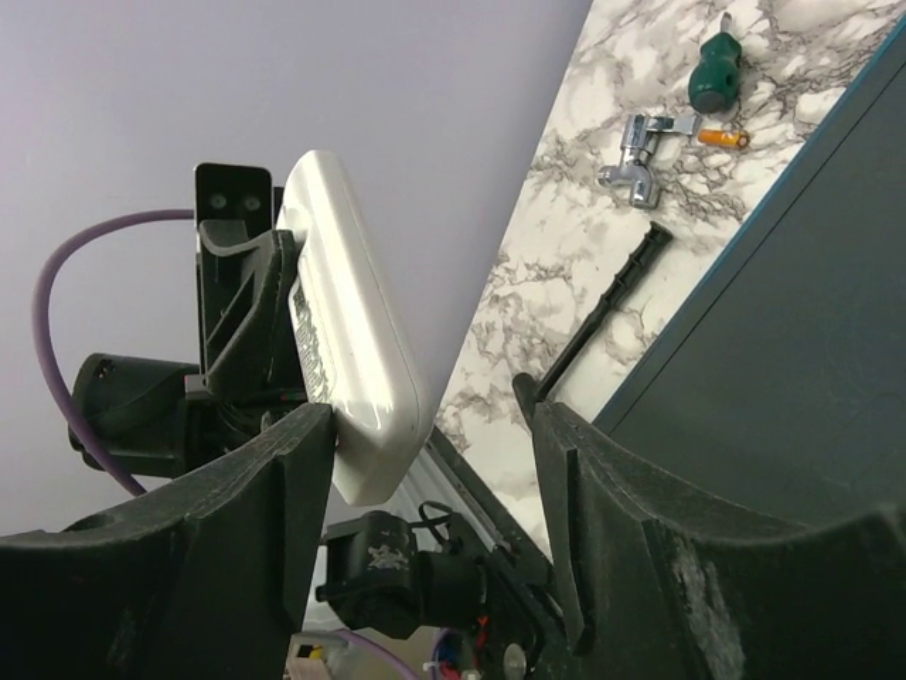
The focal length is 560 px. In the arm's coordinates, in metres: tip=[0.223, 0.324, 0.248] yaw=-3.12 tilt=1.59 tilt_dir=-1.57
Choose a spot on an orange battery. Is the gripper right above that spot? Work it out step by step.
Orange battery: at (718, 138)
Where the gripper would land: (434, 416)
Offset right in the picture ≈ 0.032 m
Offset up in the picture ≈ 0.294 m
Picture right, in the arm's axes = (cos(yaw), sin(yaw)) = (cos(-3.12), sin(-3.12)) = (-1.000, -0.022)
Picture up, in the arm's axes = (-sin(yaw), cos(yaw)) = (0.022, -1.000)
Move = offset right × picture right + offset up × picture up = 0.032 × (-1.000, -0.022) + 0.294 × (0.022, -1.000) = (-0.026, -0.295) m
New position = tip + move = (0.223, 0.324) + (-0.026, -0.295) = (0.197, 0.029) m
Distance to move = √((-0.026)² + (-0.295)²) = 0.296 m
Lined up (within 0.02 m)? 0.296 ≥ 0.02, so no
